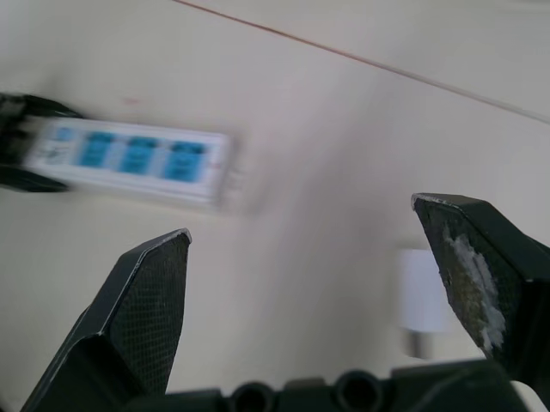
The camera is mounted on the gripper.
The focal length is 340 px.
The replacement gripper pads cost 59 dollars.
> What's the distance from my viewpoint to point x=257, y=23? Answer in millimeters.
From the viewpoint of this photo, point x=257, y=23 is 316 mm away.
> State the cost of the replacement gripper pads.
59 dollars
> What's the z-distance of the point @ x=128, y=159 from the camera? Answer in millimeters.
The point @ x=128, y=159 sits 252 mm from the camera.
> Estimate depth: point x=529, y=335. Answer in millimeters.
From the viewpoint of this photo, point x=529, y=335 is 61 mm away.
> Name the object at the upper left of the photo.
A white power strip
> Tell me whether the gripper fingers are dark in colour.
Yes, they are dark.
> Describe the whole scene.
A pale surface is seen from above, with a white power strip with blue sockets on the left and a thin reddish-brown line crossing the top right. Two dark gripper fingers reach in from the bottom corners, and a small white object is partly hidden behind the right one. The background is somewhat blurry.
